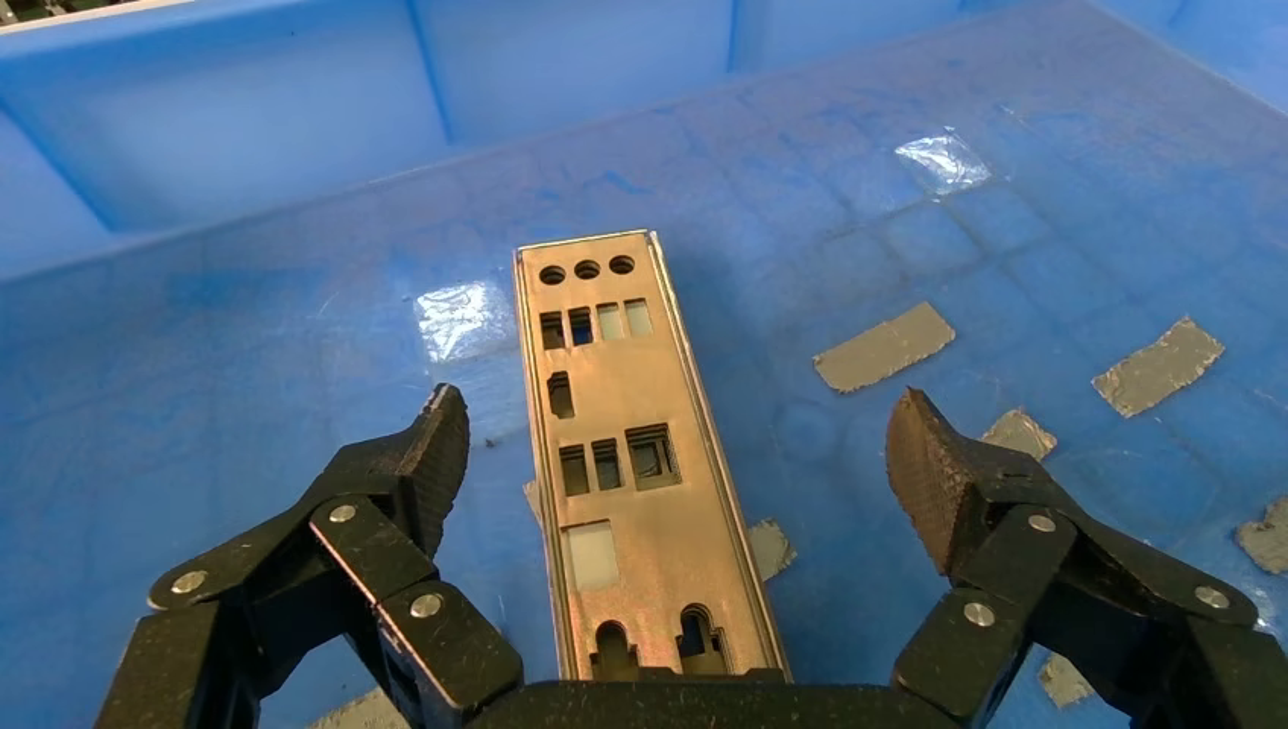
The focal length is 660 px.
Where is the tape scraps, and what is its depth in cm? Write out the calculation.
Pixel: (881, 345)
Endpoints: (873, 326), (896, 373)
Size in the image = sqrt((896 - 873)**2 + (373 - 326)**2) = 52 px
Physical size ~ 1.7 cm
Distance = focal length * physical size / size in the image = 660 * 1.7 / 52 = 21.6 cm
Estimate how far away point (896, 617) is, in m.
0.162
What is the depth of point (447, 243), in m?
0.244
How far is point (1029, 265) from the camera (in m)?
0.224
